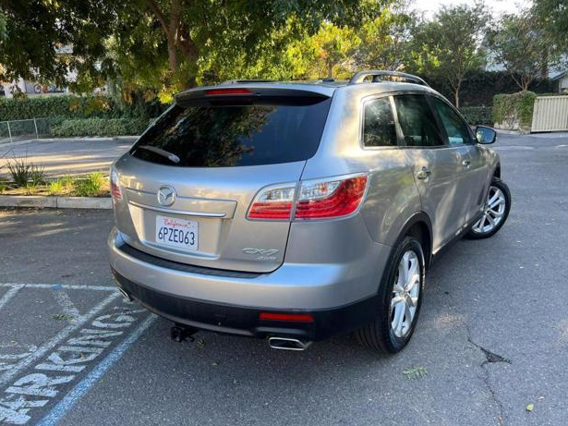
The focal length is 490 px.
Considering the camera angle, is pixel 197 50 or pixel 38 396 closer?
pixel 38 396

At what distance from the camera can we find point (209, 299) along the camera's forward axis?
104 inches

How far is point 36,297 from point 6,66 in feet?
19.3

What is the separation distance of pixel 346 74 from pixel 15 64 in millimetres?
16888

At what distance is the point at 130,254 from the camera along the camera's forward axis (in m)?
3.09

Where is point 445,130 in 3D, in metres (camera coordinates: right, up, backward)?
(1.39, 0.71, -4.20)

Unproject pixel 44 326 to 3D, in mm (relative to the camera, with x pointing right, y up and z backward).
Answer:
(-1871, -889, -3845)

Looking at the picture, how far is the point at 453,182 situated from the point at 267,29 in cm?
448

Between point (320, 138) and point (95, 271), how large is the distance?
3313mm

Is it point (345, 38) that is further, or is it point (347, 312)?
point (345, 38)

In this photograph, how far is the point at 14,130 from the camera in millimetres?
26479

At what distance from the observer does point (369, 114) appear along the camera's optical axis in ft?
10.1

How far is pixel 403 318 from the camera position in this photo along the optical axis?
10.8 feet

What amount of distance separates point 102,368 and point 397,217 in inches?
84.1

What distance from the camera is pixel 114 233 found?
3425 millimetres

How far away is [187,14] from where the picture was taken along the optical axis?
751 centimetres

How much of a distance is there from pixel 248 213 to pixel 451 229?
230 cm

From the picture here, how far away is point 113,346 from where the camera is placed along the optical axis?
3.49 meters

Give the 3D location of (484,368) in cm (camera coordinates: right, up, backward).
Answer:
(128, -99, -311)

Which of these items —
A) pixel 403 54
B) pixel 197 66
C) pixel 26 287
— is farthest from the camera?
pixel 403 54

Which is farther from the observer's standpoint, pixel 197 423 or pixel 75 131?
pixel 75 131

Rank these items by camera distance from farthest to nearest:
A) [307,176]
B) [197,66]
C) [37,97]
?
[37,97] → [197,66] → [307,176]

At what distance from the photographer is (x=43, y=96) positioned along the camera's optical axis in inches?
1210
